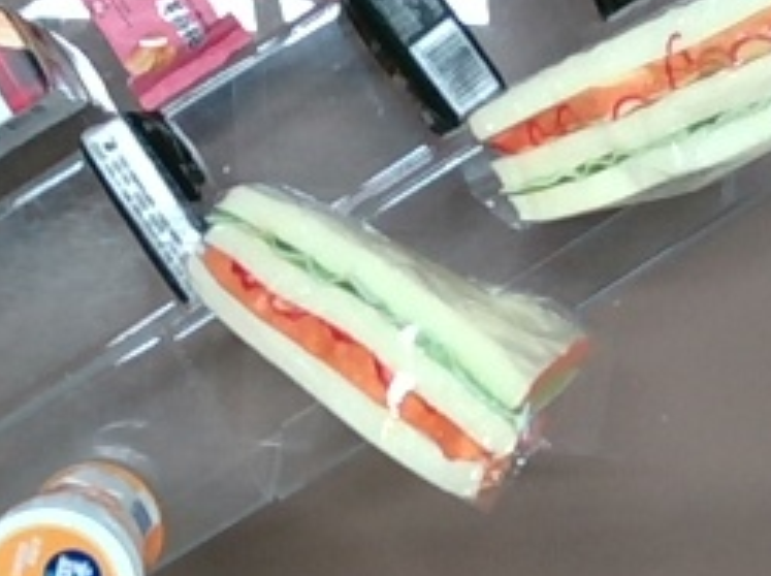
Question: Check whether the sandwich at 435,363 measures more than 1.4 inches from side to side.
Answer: Yes.

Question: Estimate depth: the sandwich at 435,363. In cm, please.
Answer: 36.5 centimetres.

